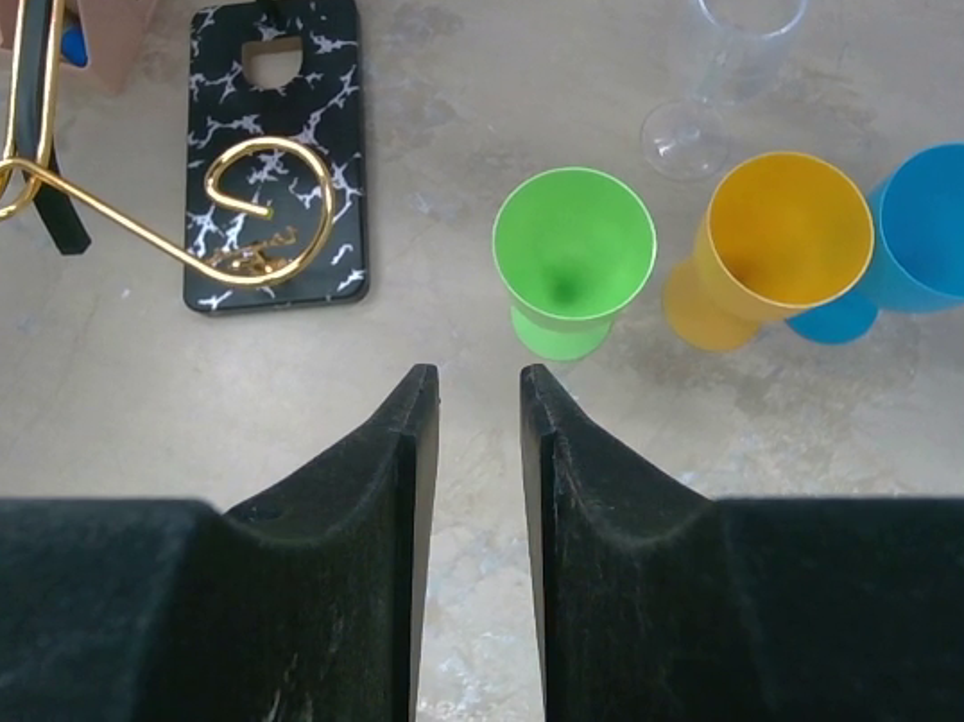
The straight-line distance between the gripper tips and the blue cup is 14.4 inches.
